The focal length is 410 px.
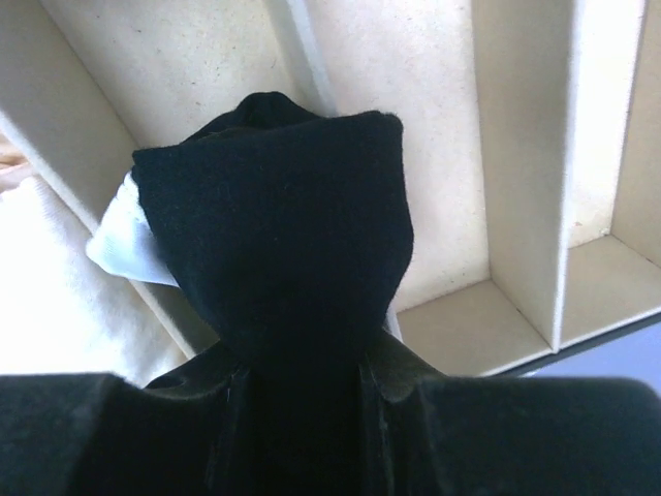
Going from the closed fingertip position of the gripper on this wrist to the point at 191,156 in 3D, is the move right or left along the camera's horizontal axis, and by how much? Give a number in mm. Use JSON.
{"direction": "left", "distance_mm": 20}

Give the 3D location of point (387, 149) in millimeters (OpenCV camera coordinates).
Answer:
(11, -20, 81)

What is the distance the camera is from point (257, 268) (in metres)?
0.078

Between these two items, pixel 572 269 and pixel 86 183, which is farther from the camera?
pixel 572 269

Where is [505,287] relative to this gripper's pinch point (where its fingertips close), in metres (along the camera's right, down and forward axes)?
(0.078, -0.004, 0.020)

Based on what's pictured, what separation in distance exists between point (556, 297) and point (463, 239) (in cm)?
4.4

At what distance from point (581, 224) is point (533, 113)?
88mm

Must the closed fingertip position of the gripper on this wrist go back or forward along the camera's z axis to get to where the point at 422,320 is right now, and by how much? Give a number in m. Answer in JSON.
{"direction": "forward", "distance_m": 0.026}

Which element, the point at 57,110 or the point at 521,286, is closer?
the point at 57,110

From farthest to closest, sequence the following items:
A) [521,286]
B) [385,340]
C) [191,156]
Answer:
[521,286] > [385,340] > [191,156]

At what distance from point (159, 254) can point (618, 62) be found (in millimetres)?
159

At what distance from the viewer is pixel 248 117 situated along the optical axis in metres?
0.097

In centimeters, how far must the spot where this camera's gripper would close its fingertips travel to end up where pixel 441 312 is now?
6.0

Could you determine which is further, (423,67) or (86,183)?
(423,67)

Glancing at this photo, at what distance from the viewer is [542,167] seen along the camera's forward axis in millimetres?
116

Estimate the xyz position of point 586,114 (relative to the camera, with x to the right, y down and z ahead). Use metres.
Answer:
(0.092, -0.050, 0.147)

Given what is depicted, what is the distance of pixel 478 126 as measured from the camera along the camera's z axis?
140mm

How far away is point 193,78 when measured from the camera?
0.112m

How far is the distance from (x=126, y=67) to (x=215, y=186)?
0.059 metres

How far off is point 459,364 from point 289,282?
100 millimetres

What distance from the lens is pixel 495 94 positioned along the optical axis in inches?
4.91

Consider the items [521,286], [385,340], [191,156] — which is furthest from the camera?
[521,286]

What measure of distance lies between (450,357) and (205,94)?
12.6cm

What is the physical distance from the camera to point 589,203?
0.171 m

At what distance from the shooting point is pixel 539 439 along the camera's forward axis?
31mm

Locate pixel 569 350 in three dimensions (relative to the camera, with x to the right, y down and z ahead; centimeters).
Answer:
(8.7, 3.7, 14.8)

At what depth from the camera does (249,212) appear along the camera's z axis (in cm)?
7.6
